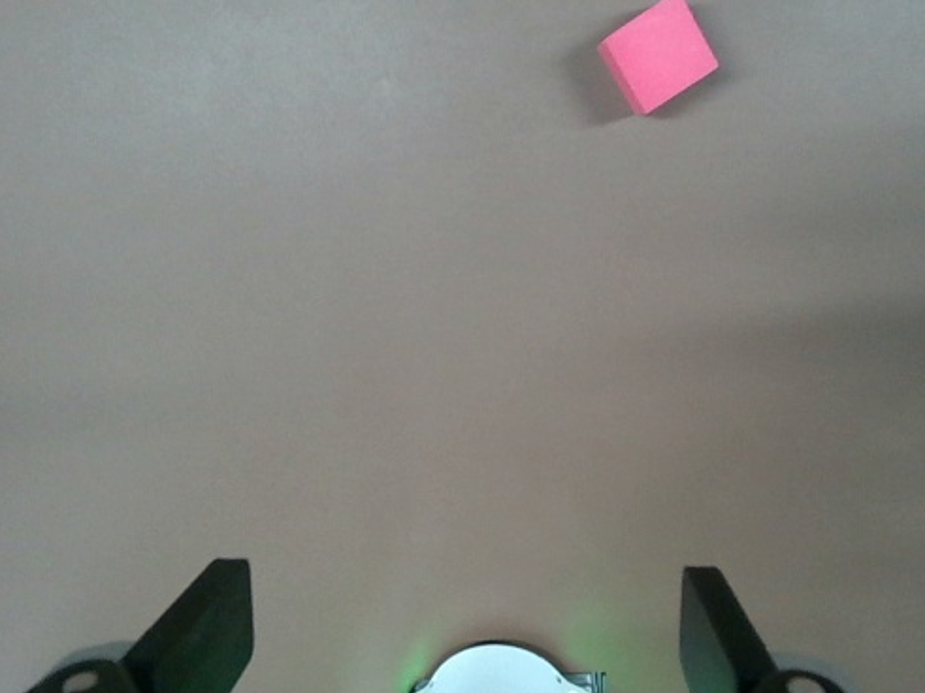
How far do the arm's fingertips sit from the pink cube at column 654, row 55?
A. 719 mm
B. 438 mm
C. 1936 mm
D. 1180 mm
B. 438 mm
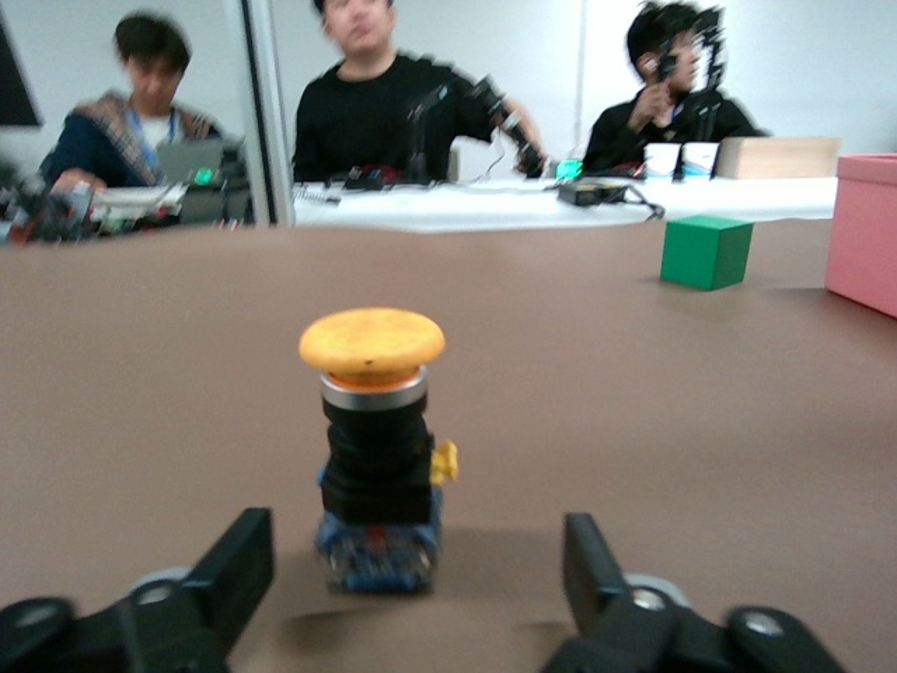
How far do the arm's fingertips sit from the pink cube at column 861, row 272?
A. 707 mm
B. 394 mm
B. 394 mm
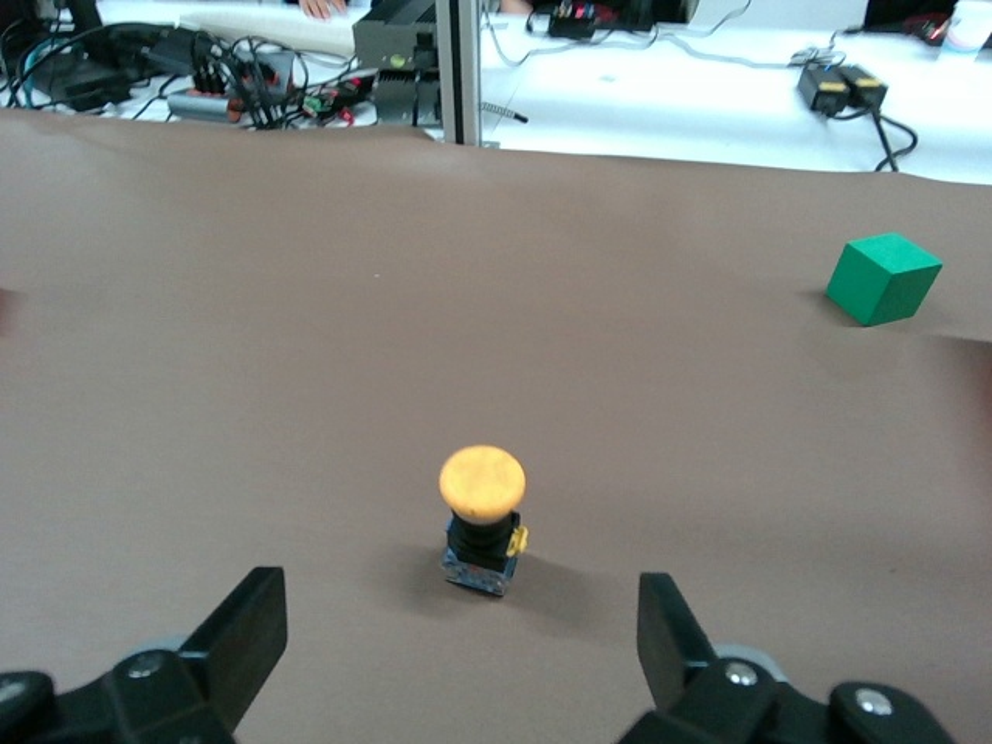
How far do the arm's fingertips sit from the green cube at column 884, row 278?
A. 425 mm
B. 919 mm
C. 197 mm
A. 425 mm
